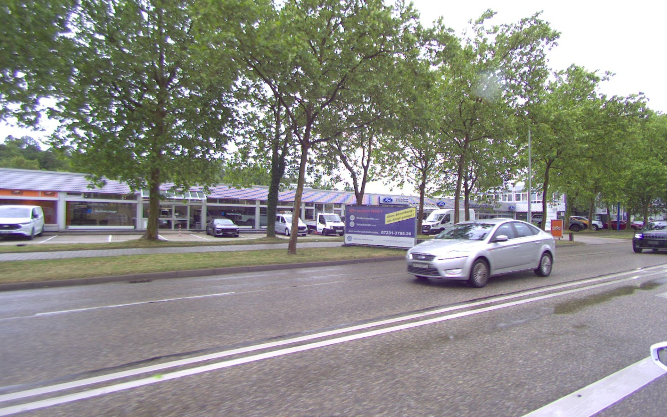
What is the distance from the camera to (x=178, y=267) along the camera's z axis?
31.5 ft

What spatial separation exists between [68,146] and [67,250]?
6.81m

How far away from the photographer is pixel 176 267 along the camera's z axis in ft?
31.4

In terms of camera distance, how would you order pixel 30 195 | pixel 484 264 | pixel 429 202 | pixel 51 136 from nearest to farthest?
1. pixel 484 264
2. pixel 51 136
3. pixel 30 195
4. pixel 429 202

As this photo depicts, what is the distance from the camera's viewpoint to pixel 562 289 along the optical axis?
701cm

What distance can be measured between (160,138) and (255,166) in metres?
8.38

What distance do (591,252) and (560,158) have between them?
873cm

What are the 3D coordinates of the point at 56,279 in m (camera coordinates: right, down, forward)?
(-6.57, 1.55, 8.04)

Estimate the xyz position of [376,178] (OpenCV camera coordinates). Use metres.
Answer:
(3.29, -2.58, 28.17)

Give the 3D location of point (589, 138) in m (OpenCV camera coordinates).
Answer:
(16.08, -4.41, 21.69)

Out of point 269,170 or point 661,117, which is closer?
point 269,170

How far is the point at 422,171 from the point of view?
25727 millimetres

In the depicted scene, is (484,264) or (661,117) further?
(661,117)

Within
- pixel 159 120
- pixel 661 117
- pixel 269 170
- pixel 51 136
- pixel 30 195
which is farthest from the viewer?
pixel 661 117

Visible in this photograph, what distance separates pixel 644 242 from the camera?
54.6 ft

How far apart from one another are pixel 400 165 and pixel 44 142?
73.6 ft

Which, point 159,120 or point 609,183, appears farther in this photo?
point 609,183

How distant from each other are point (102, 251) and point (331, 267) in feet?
27.3

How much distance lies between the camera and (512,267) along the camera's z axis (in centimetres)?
829

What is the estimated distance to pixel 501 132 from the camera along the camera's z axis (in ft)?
52.3

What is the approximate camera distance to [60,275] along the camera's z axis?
27.1 ft

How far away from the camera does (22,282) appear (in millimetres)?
7721

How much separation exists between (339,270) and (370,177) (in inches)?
742
